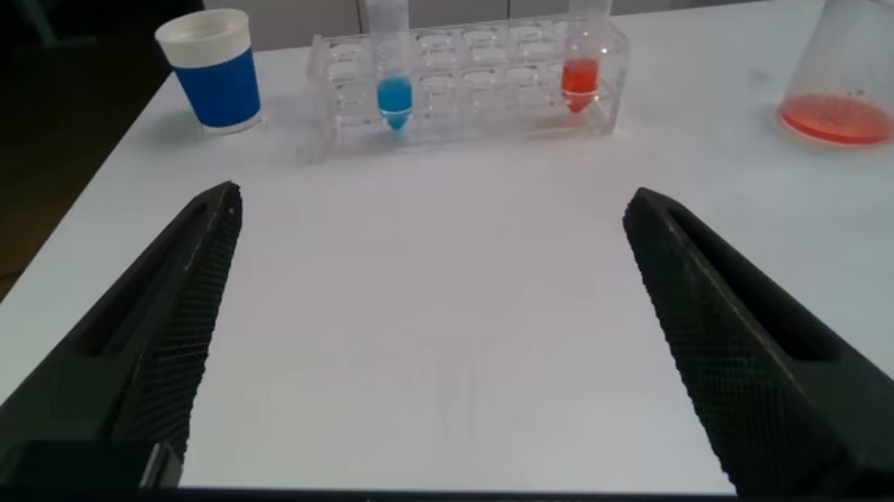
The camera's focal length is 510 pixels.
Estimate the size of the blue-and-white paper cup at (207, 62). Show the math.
Real span ≈ 10.7 cm
Edges: (200, 10), (216, 129)
Apparent span = √((216 - 200)² + (129 - 10)²) = 120 px
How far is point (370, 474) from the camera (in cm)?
22.1
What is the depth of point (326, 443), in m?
0.234
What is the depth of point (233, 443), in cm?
23.8
